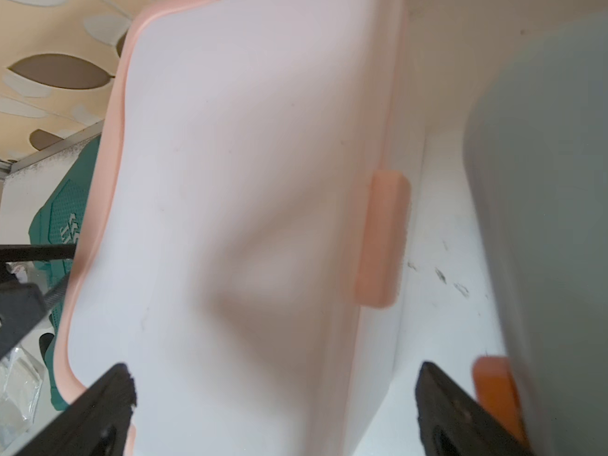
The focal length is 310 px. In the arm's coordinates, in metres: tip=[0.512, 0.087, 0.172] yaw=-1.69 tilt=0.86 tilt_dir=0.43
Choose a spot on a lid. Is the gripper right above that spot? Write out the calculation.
Lid: pixel (249, 173)
Spot straight below the gripper: (282, 377)
Offset right in the image ≈ -0.013 m
Offset up in the image ≈ 0.067 m
Image right, in the arm's axes = (cos(yaw), sin(yaw)) = (cos(-1.69), sin(-1.69)) = (-0.119, -0.993)
Image up, in the arm's axes = (-sin(yaw), cos(yaw)) = (0.993, -0.119)
Move = offset right × image right + offset up × image up = -0.013 × (-0.119, -0.993) + 0.067 × (0.993, -0.119) = (0.068, 0.005) m
Goal = tip + move = (0.512, 0.087) + (0.068, 0.005) = (0.580, 0.092) m
Length of the move = √(0.068² + 0.005²) = 0.068 m
Lined up (within 0.02 m)? 0.068 ≥ 0.02, so no
